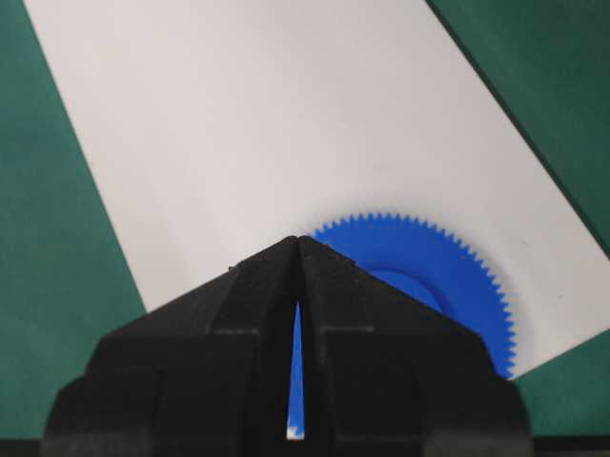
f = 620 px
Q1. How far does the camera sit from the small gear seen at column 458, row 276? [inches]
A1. 12.3

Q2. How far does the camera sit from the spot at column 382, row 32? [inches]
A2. 14.6

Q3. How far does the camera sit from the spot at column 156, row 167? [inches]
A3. 14.1

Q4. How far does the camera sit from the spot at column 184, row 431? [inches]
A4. 2.5

